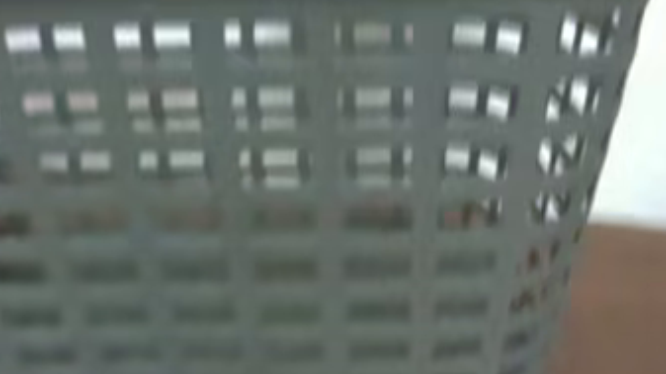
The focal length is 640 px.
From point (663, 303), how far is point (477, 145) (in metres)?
0.327

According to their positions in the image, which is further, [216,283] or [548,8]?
[216,283]

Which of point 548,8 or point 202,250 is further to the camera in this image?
point 202,250

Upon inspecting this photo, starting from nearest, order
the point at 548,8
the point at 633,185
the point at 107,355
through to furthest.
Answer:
1. the point at 548,8
2. the point at 107,355
3. the point at 633,185

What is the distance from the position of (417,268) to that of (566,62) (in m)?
0.097

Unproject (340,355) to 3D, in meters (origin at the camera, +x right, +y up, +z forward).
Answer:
(0.004, -0.075, 0.283)

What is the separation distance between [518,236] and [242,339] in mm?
127

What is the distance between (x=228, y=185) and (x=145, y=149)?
0.031m

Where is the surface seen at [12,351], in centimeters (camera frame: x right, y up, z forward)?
(-14.2, -7.3, 29.0)

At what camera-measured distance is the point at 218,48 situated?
214 mm

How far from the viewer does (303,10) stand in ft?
0.680

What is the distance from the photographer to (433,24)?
0.676 ft

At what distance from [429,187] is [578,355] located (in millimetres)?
246

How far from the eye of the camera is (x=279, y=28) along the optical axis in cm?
21.1

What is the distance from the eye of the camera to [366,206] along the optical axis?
0.842 feet

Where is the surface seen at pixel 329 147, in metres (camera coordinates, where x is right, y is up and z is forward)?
(-0.001, 0.014, 0.231)

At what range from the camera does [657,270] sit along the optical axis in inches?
19.97

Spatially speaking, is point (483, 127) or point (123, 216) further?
point (123, 216)

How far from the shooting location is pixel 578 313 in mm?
460

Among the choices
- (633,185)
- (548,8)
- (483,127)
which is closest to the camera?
(548,8)

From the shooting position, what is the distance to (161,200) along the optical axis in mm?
244

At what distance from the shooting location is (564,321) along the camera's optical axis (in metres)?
0.450

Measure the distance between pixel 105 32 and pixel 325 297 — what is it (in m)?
0.130
